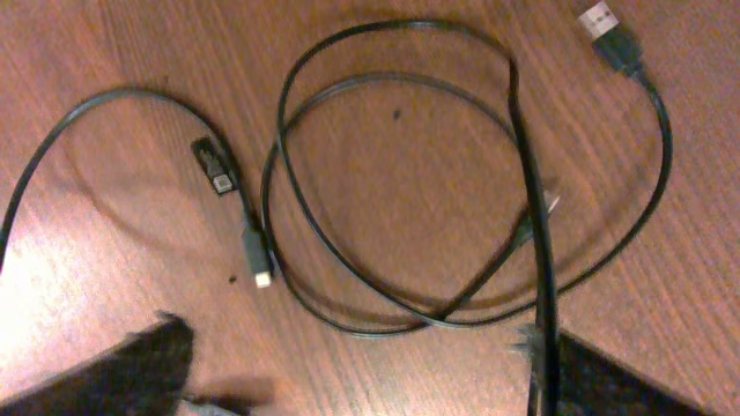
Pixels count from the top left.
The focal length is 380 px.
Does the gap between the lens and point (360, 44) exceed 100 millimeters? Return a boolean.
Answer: True
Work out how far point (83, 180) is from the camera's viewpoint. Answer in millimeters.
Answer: 226 millimeters.
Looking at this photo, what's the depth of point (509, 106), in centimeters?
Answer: 18.7 centimeters.
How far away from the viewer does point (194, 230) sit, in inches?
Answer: 8.5 inches.
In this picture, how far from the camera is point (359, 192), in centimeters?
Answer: 20.2 centimeters.
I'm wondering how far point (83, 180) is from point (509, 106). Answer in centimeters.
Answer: 24.9 centimeters.
